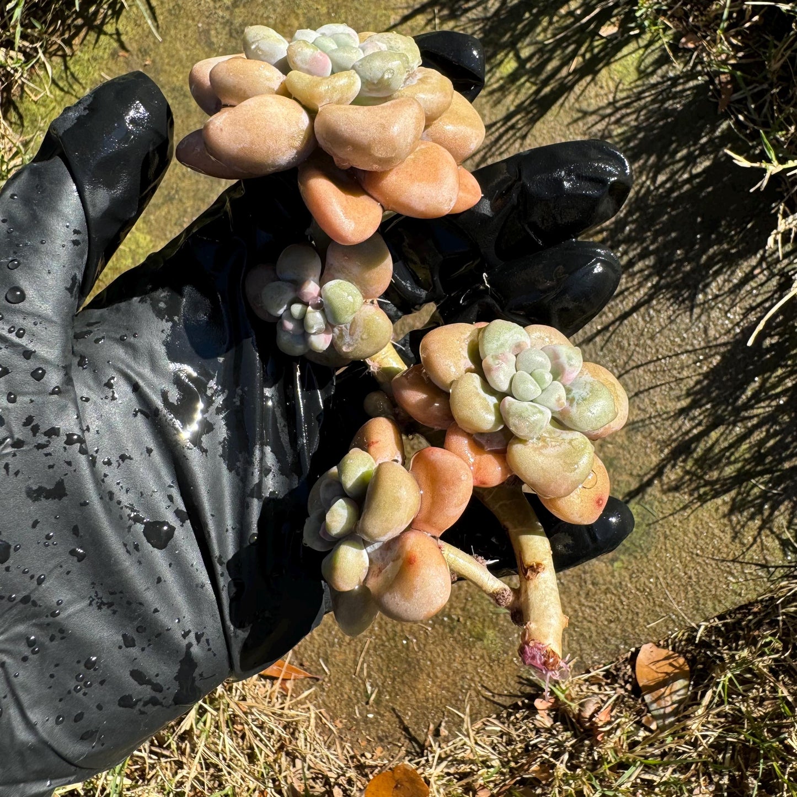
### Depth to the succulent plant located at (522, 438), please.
11.1 inches

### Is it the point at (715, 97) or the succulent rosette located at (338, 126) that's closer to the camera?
the succulent rosette located at (338, 126)

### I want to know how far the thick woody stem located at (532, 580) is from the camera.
11.8 inches

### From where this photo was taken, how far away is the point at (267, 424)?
13.6 inches

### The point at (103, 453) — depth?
12.4 inches

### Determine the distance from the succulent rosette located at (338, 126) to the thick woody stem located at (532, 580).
5.0 inches

